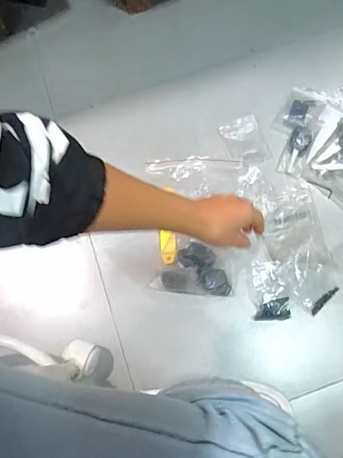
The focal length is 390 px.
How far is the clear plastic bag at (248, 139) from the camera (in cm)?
69.7
